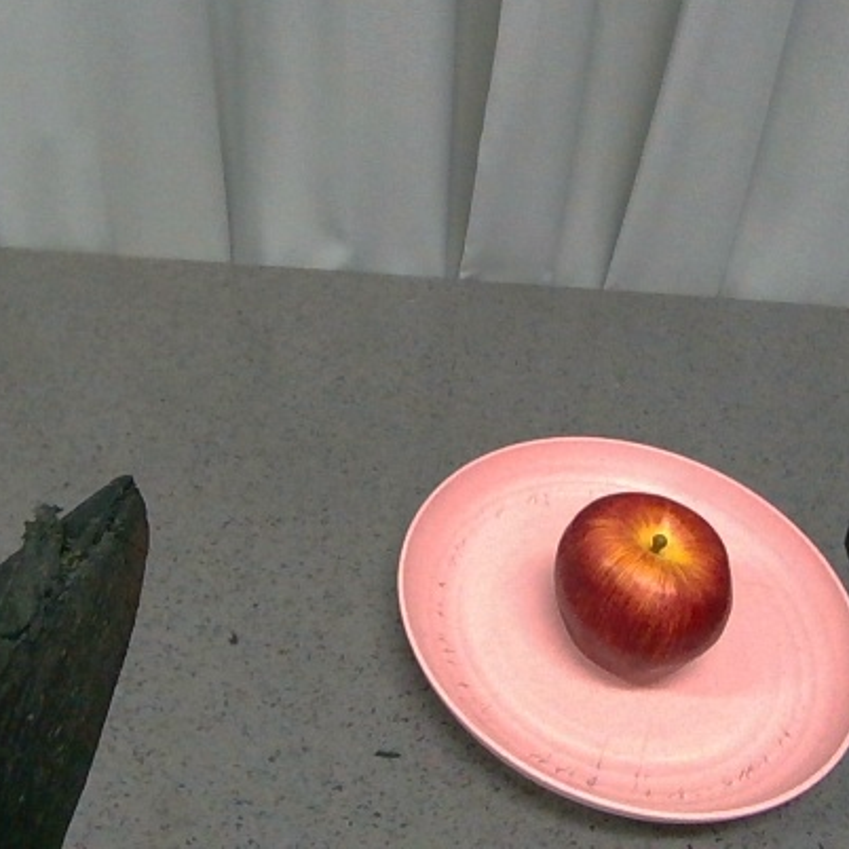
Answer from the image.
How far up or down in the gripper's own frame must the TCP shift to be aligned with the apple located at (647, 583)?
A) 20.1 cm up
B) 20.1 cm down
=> B
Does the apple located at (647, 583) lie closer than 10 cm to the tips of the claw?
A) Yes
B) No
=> B
